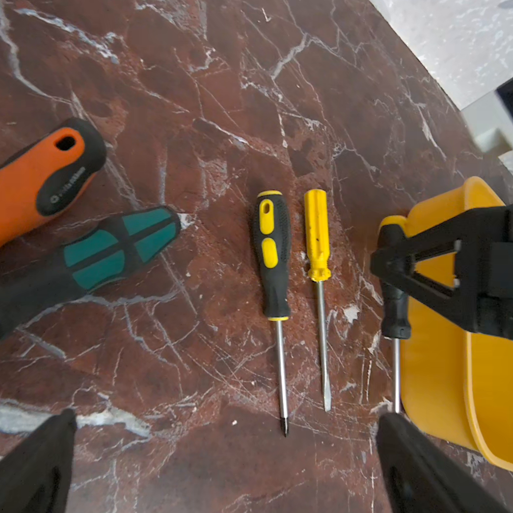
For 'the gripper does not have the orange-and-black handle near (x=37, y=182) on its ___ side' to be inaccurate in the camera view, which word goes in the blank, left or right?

left

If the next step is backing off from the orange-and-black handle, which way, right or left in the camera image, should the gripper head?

right

